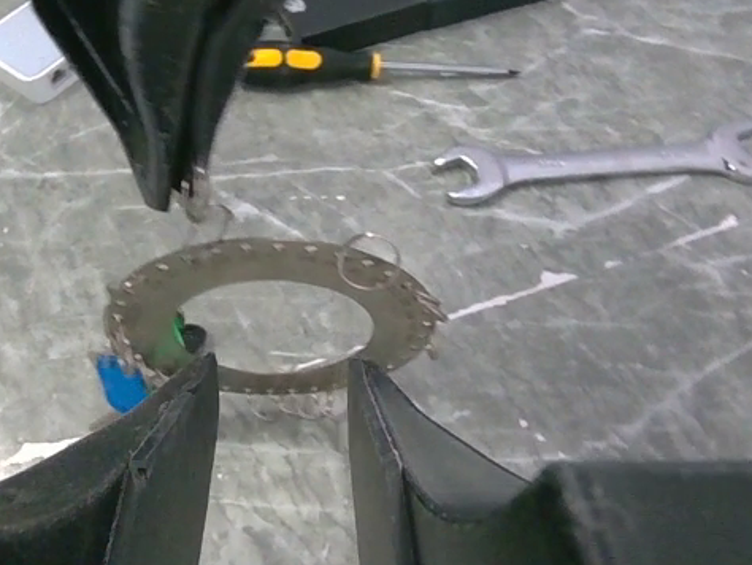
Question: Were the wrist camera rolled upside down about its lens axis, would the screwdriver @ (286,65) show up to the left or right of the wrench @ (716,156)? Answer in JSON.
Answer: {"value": "right"}

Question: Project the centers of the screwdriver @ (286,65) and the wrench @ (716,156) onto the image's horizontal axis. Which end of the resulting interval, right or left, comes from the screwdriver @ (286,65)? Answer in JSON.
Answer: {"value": "left"}

